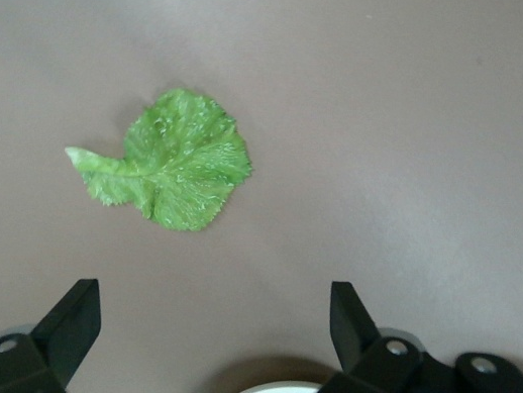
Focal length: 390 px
How far does the hand have to reach forward to get level with the crinkled green lettuce leaf? In centimeters, please. Tell me briefly.
Answer:
Roughly 20.1 centimetres ahead of the tips.
In which direction and by how much should the end effector translate sideways to align with the crinkled green lettuce leaf? In centimeters, please. Tell me briefly.
Answer:
3.9 centimetres left, more or less.
In the camera's picture, would you move the gripper up or down to point at the crinkled green lettuce leaf? Tell me briefly.
Answer:
Up, as the camera sees it.
